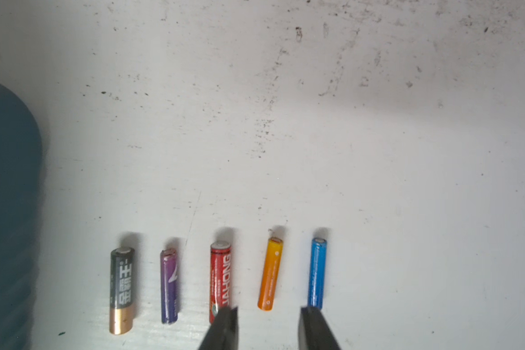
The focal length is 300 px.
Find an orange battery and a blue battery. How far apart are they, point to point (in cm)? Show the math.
Orange battery: pixel (274, 247), depth ≈ 19.6 cm
Blue battery: pixel (319, 243), depth ≈ 19.9 cm
Difference across the image ≈ 3.0 cm
Depth difference = 19.9 - 19.6 = 0.3 cm
Distance = √(difference across the image² + depth difference²) = √(3.0² + 0.3²) = 3.0 cm
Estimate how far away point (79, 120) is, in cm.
19.2
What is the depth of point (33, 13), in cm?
18.7
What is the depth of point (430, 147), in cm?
20.8
